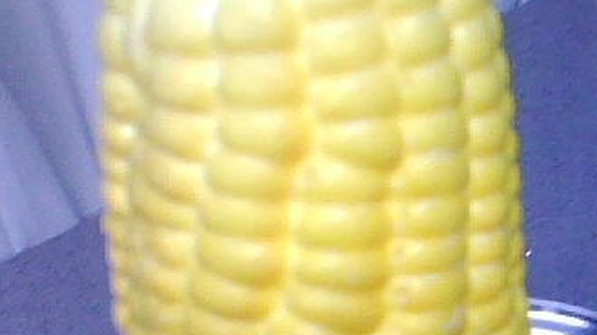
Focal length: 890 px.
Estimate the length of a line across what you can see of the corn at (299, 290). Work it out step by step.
Physical size ≈ 4.3 cm
Opposite edges: (115, 303), (523, 276)
Size in pixels = √((523 - 115)² + (303 - 276)²) = 409 px
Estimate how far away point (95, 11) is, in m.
0.579
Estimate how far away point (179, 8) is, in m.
0.075
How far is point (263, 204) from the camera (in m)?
0.078
